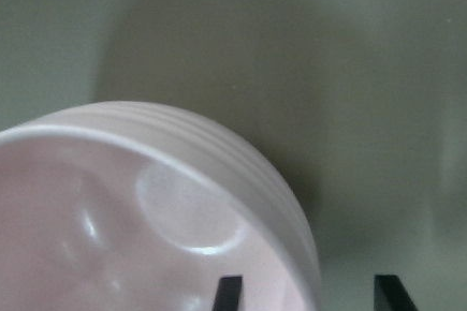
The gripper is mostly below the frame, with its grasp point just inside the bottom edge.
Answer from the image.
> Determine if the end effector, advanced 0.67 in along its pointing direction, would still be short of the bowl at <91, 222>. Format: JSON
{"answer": true}
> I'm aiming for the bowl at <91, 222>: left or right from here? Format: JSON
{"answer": "left"}
